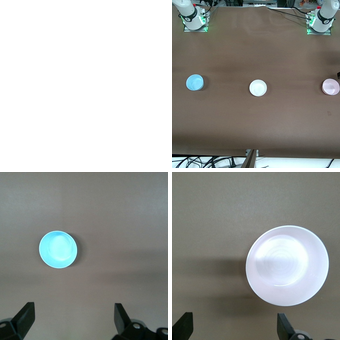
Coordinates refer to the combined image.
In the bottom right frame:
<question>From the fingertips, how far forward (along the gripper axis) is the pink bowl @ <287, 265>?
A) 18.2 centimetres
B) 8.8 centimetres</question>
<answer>B</answer>
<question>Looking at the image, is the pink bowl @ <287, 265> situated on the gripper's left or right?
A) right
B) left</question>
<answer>A</answer>
